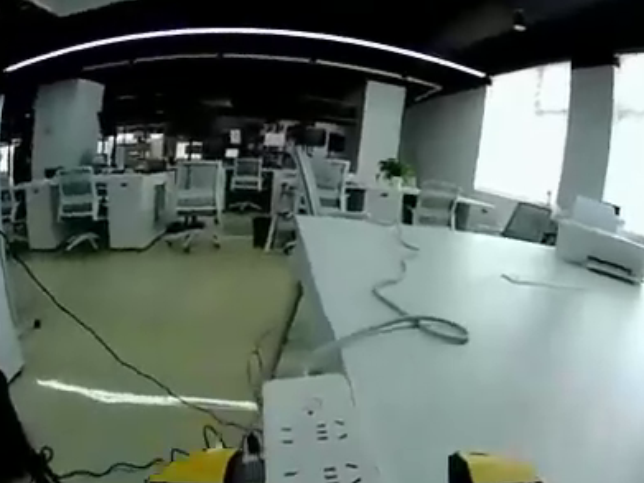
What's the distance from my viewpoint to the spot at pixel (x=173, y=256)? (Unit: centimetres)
303.4 cm.
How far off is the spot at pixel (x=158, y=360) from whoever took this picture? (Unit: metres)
It's roughly 1.455 m from the lens.
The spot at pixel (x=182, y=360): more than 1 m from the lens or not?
Yes.
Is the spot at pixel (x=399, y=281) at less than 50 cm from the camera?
No.
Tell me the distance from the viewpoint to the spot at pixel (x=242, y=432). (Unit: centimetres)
About 107.7 cm.
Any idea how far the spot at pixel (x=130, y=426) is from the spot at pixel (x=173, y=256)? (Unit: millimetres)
Around 2203 mm, point to point.
